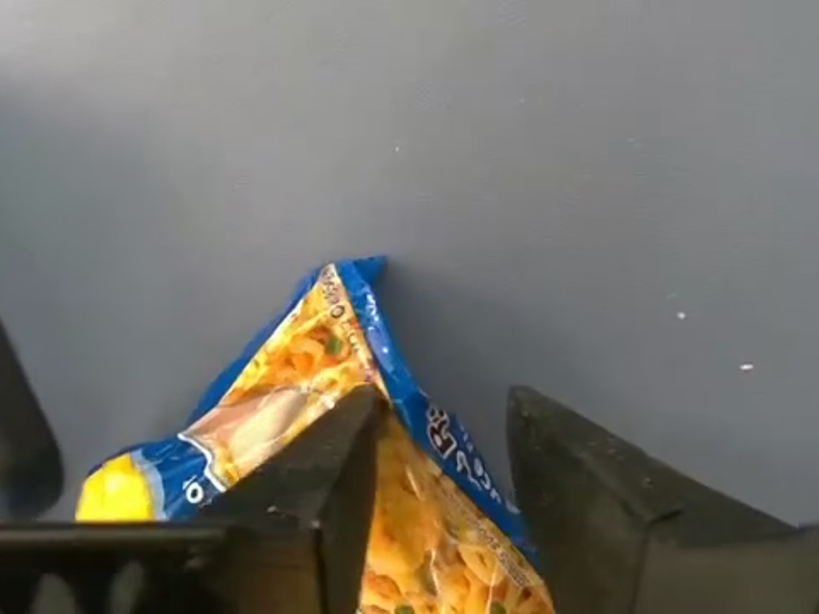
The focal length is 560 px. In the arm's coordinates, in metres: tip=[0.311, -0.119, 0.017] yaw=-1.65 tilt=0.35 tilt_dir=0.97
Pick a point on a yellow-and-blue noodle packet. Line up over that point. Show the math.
Yellow-and-blue noodle packet: at (415, 524)
Where the gripper would land: (445, 408)
Error right in the image ≈ -0.002 m
Error up in the image ≈ -0.017 m
Image right, in the arm's axes = (cos(yaw), sin(yaw)) = (cos(-1.65), sin(-1.65)) = (-0.079, -0.997)
Image up, in the arm's axes = (-sin(yaw), cos(yaw)) = (0.997, -0.079)
Move = error right × image right + error up × image up = -0.002 × (-0.079, -0.997) + (-0.017) × (0.997, -0.079) = (-0.017, 0.003) m
Goal = tip + move = (0.311, -0.119) + (-0.017, 0.003) = (0.294, -0.116) m
Distance to move = √((-0.017)² + 0.003²) = 0.017 m
Lined up before moving (within 0.02 m)? 0.017 < 0.02, so yes
